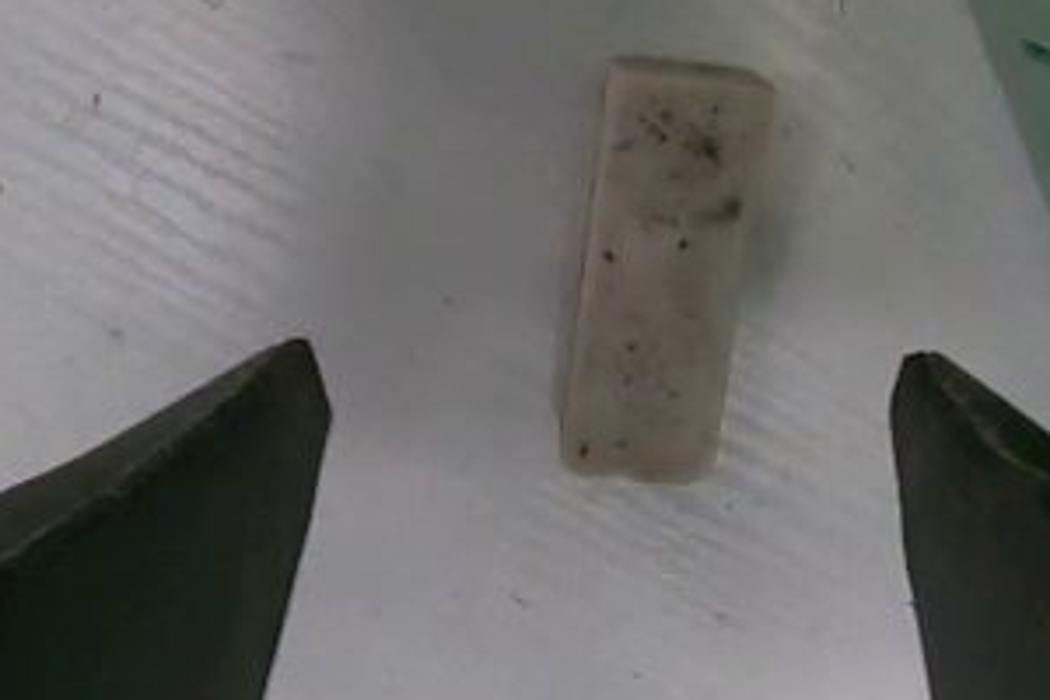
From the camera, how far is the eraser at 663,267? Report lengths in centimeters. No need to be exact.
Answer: 17cm
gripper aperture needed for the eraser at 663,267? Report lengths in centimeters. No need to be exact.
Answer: 2cm
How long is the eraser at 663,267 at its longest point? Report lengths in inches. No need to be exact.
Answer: 2in
